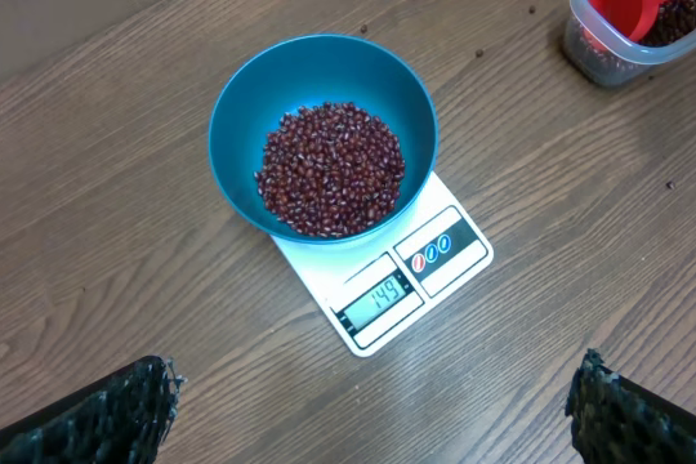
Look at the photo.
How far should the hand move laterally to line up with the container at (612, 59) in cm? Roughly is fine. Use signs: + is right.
+22
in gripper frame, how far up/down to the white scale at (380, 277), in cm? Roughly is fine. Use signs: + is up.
-12
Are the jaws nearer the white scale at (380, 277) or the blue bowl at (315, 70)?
white scale
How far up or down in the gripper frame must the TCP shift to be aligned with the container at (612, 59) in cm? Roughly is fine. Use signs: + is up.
+5
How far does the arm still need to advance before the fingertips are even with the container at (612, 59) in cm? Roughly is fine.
34
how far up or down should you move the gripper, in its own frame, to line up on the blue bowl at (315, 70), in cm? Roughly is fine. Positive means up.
+4
